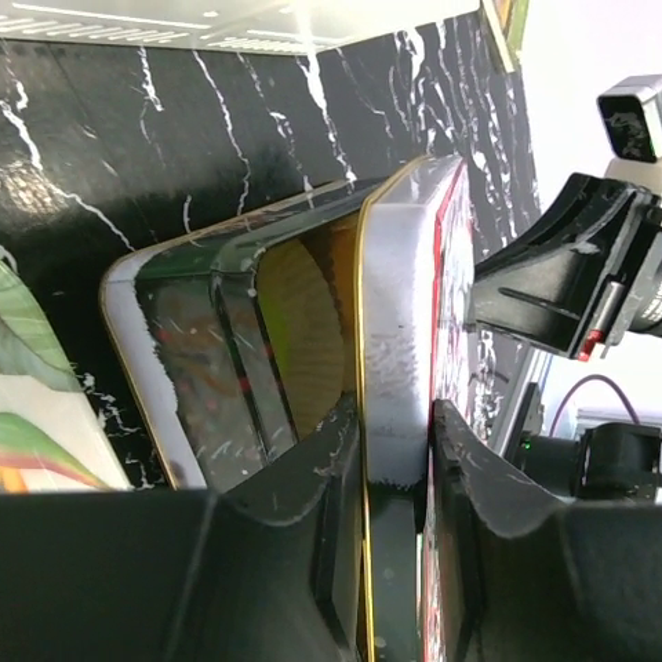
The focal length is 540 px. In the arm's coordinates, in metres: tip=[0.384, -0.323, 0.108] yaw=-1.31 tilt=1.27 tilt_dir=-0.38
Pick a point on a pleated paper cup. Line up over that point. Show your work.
Pleated paper cup: pixel (304, 324)
Going straight down, the gripper lands at: (320, 399)
Offset right in the image ≈ -0.002 m
Offset up in the image ≈ 0.023 m
Image right, in the arm's axes = (cos(yaw), sin(yaw)) = (cos(-1.31), sin(-1.31)) = (0.258, -0.966)
Image up, in the arm's axes = (-sin(yaw), cos(yaw)) = (0.966, 0.258)
Move = offset right × image right + offset up × image up = -0.002 × (0.258, -0.966) + 0.023 × (0.966, 0.258) = (0.022, 0.008) m
Target = tip + move = (0.384, -0.323) + (0.022, 0.008) = (0.406, -0.315) m
Distance to move = √(0.022² + 0.008²) = 0.023 m
Lined up before moving (within 0.02 m)? 0.023 ≥ 0.02, so no
